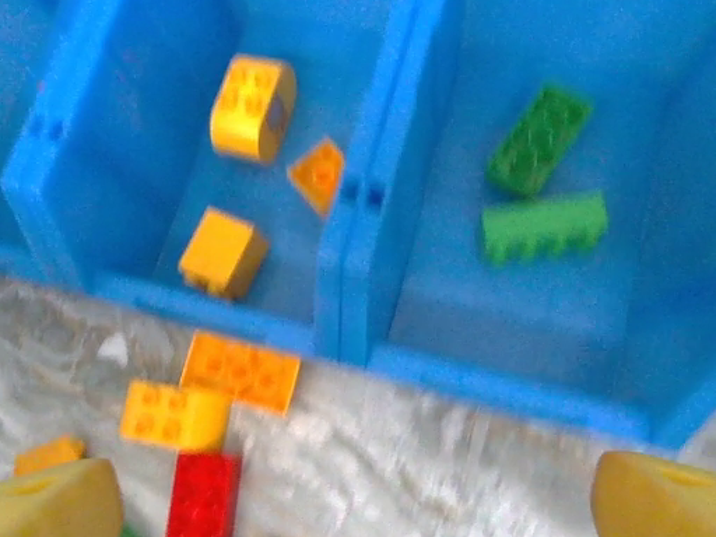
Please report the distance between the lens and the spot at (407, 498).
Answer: around 11.5 in
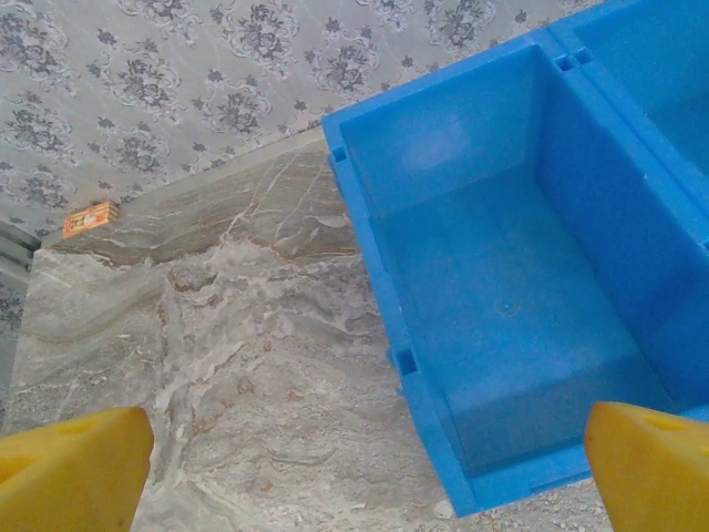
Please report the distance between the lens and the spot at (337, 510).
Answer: around 11.0 in
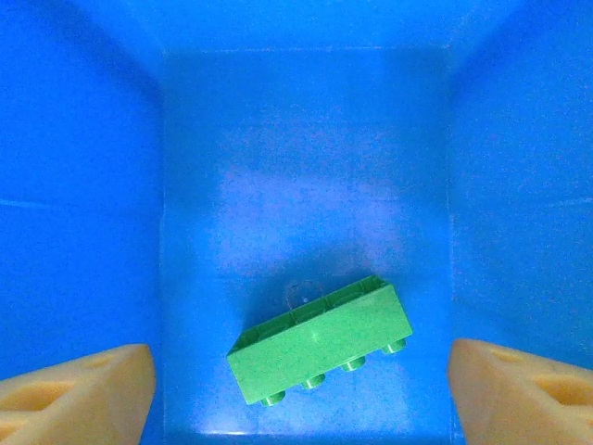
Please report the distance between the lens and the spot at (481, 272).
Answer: around 5.3 in
